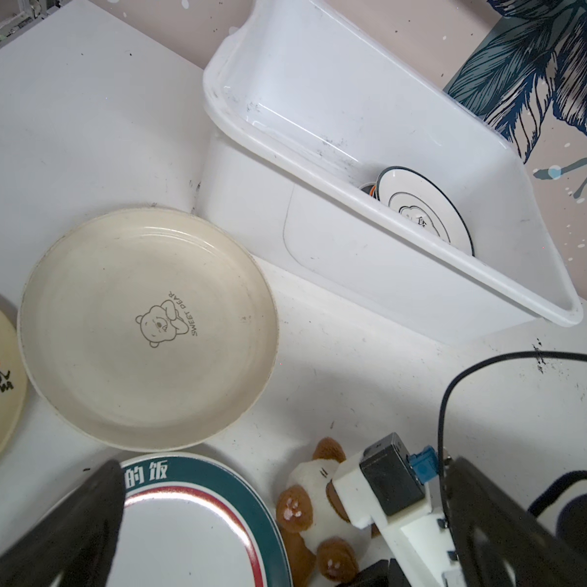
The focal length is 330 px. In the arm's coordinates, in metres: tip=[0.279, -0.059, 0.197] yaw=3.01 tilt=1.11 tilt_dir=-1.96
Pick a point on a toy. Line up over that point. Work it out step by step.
Toy: at (327, 545)
Spot straight below the gripper: (162, 503)
Error right in the picture: about 0.110 m
Error up in the picture: about -0.025 m
Picture right, in the arm's axes = (cos(yaw), sin(yaw)) = (cos(3.01), sin(3.01)) = (-0.991, 0.131)
Picture up, in the arm's axes = (-sin(yaw), cos(yaw)) = (-0.131, -0.991)
Move = error right * picture right + error up * picture up = 0.110 * (-0.991, 0.131) + (-0.025) * (-0.131, -0.991) = (-0.106, 0.039) m
Goal = tip + move = (0.279, -0.059) + (-0.106, 0.039) = (0.173, -0.020) m
Length of the move = sqrt((-0.106)^2 + 0.039^2) = 0.113 m
Lined up before moving (within 0.02 m)? 0.113 >= 0.02, so no
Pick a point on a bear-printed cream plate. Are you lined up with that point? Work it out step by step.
Bear-printed cream plate: at (150, 328)
Spot straight below the gripper: (162, 503)
Error right in the picture: about -0.033 m
Error up in the picture: about 0.118 m
Picture right, in the arm's axes = (cos(yaw), sin(yaw)) = (cos(3.01), sin(3.01)) = (-0.991, 0.131)
Picture up, in the arm's axes = (-sin(yaw), cos(yaw)) = (-0.131, -0.991)
Move = error right * picture right + error up * picture up = -0.033 * (-0.991, 0.131) + 0.118 * (-0.131, -0.991) = (0.017, -0.121) m
Goal = tip + move = (0.279, -0.059) + (0.017, -0.121) = (0.296, -0.180) m
Length of the move = sqrt(0.017^2 + (-0.121)^2) = 0.122 m
Lined up (within 0.02 m)? 0.122 >= 0.02, so no
